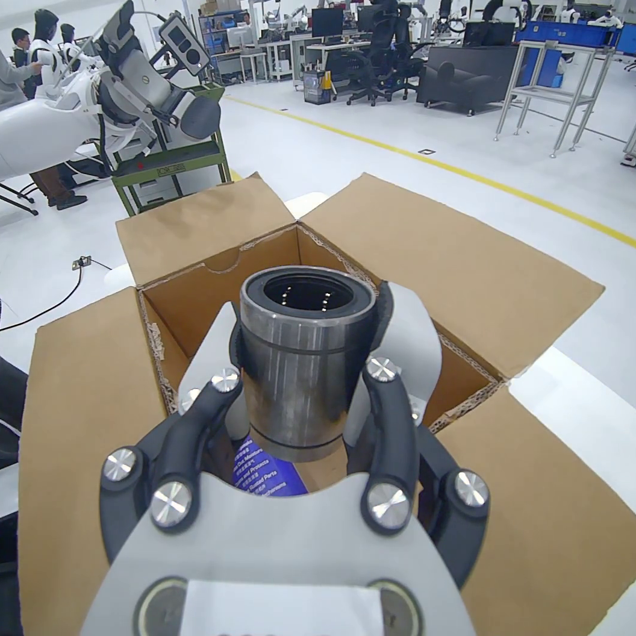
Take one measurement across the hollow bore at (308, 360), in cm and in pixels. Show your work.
Actual size ≈ 8.0 cm
Edge pixels: (306, 267), (312, 460)
Apparent size = sqrt((312 - 306)^2 + (460 - 267)^2) = 193 px
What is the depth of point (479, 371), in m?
0.222
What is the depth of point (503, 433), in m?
0.183
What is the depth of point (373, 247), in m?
0.320
